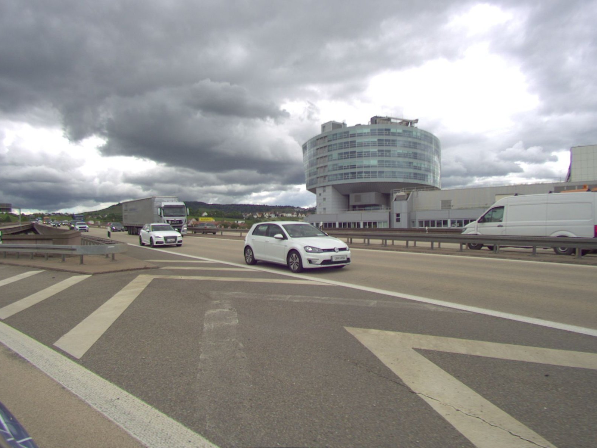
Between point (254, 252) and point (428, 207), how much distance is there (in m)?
70.5

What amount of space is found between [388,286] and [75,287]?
26.7ft

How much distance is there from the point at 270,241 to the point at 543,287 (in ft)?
23.2

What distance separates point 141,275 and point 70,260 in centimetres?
325

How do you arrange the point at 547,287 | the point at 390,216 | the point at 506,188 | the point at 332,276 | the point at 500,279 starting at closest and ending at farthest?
the point at 547,287 → the point at 500,279 → the point at 332,276 → the point at 506,188 → the point at 390,216

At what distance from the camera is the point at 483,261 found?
42.0ft

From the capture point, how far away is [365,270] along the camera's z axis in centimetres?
1139

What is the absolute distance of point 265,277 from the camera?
1035 cm

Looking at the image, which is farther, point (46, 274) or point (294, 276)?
point (46, 274)

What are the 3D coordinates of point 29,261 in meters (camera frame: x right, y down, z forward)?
(-12.72, 1.73, 17.26)

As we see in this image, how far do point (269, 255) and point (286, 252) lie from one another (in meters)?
0.65

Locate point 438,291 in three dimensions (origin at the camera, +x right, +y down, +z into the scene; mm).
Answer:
(2903, 1353, 7828)

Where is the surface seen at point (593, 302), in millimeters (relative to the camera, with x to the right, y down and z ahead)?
(5023, 1294, 6480)

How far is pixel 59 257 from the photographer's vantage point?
43.0ft

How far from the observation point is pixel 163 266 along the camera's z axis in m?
14.0

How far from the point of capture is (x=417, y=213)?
246 feet

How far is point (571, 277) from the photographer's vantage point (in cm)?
917

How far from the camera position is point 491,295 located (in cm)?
727

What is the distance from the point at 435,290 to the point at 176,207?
32.6m

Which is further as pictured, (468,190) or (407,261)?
(468,190)

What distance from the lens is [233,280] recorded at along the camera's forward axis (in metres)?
9.81

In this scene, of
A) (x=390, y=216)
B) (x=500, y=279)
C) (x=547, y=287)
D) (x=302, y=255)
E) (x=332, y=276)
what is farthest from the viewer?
(x=390, y=216)

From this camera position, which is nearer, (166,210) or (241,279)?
(241,279)
